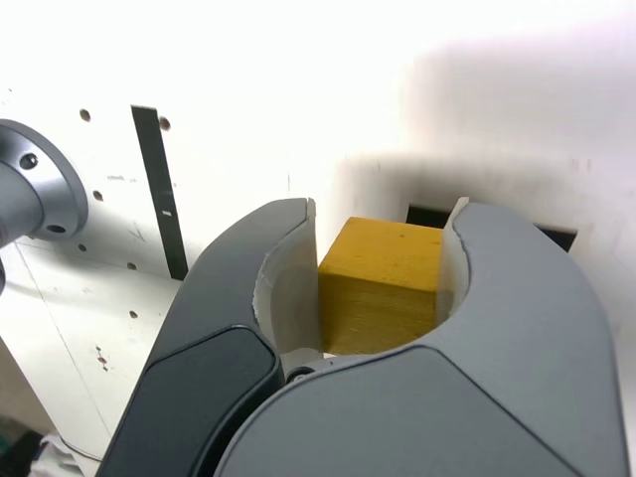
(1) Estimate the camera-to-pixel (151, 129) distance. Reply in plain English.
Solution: I'd say 0.264 m.
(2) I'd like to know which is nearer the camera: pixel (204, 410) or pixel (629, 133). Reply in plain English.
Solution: Pixel (204, 410) is closer.
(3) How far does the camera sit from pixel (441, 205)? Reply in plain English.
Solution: Roughly 0.237 m from the viewpoint.
